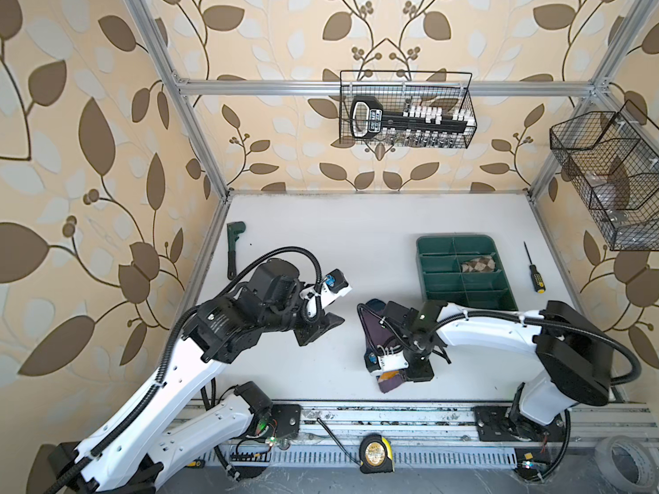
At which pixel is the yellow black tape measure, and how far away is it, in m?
(376, 451), 0.689 m
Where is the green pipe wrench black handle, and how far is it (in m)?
(233, 228), 1.101 m
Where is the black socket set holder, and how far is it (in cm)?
(415, 126), 84.6 cm
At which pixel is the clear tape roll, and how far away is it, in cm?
(629, 464), 70.1 cm
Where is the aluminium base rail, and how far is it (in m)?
(333, 435), 0.735 m
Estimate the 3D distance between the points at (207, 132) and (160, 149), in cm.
21.3
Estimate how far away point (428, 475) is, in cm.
69.2
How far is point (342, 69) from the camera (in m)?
0.89
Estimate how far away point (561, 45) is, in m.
0.85
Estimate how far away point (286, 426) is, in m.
0.74
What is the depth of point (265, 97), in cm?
97.3
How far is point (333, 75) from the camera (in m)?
0.92
